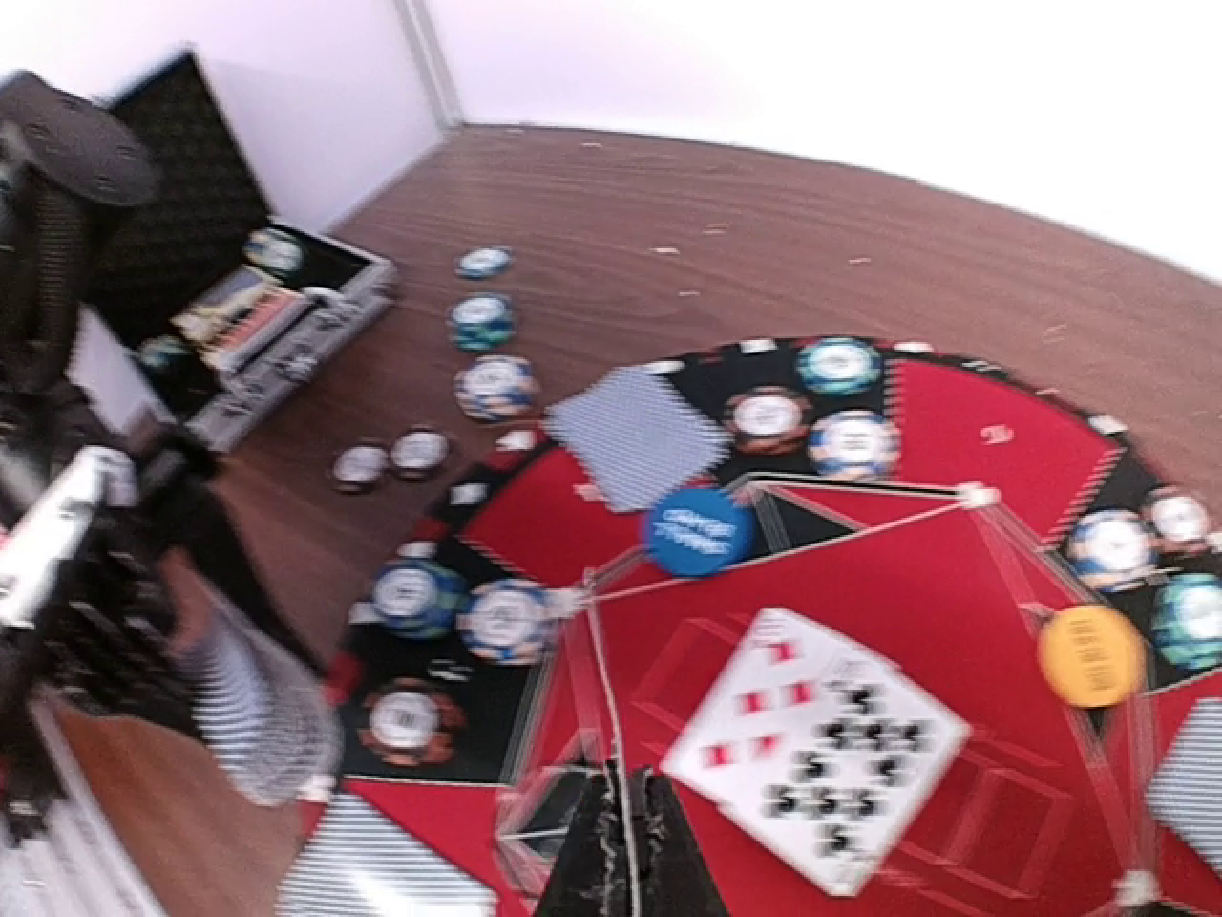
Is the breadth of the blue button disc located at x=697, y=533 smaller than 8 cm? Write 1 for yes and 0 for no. 1
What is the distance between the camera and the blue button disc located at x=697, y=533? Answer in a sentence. It's roughly 30.3 cm from the lens.
